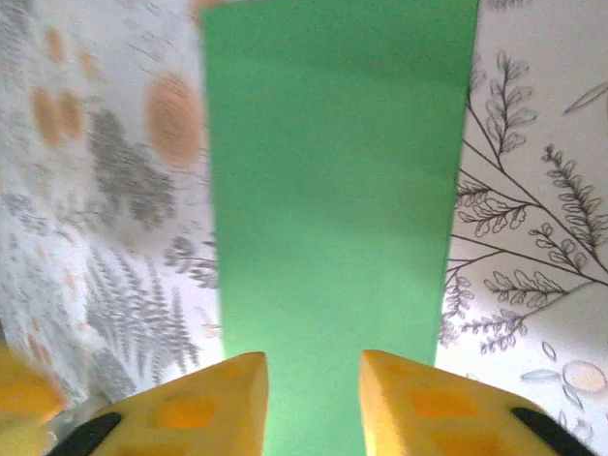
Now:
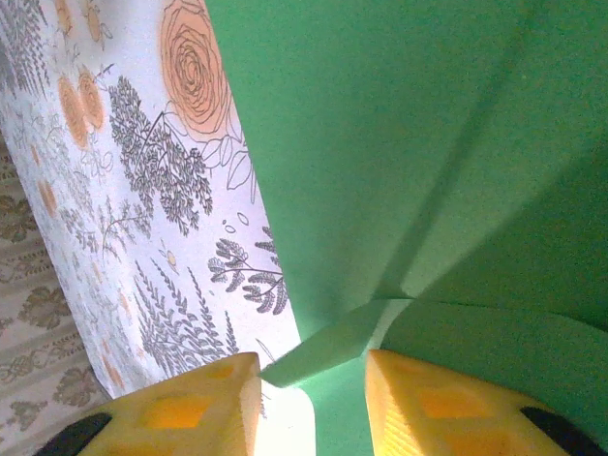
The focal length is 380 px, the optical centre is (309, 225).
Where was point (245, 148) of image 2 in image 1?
[202, 182]
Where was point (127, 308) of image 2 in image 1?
[73, 287]
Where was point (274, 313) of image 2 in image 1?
[211, 288]
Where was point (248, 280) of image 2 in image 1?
[194, 265]
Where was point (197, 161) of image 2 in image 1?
[167, 183]
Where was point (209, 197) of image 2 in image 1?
[172, 207]
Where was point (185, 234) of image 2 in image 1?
[146, 230]
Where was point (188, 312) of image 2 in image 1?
[139, 288]
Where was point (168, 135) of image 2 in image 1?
[143, 160]
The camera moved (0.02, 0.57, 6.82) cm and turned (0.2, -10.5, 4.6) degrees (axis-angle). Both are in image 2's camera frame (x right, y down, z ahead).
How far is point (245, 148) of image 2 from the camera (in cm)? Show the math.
Match in image 1: (202, 182)
Lens distortion: small
Without the rotation = (202, 182) rotated by (-0.2, 10.5, -4.6) degrees = (271, 190)
Shift in y = 190 - 148 = 42 px
Pixels from centre = 190 - 225 = -35 px
Depth = (focal length * move down - pixels from centre * move ahead) / shift = (380 * 0.57 - (-35) * 6.82) / 42 = (216.6 - (-238.7)) / 42 = 455.3 / 42 = 10.8 cm
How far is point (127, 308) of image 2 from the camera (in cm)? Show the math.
Match in image 1: (73, 287)
Lens distortion: small
Without the rotation = (73, 287) rotated by (-0.2, 10.5, -4.6) degrees = (165, 297)
Shift in x = 165 - 127 = 38 px
Pixels from centre = 165 - 309 = -144 px
Depth = (focal length * move right - pixels from centre * move ahead) / shift = (380 * 0.02 - (-144) * 6.82) / 38 = (7.6 - (-982.08)) / 38 = 989.68 / 38 = 26.0 cm
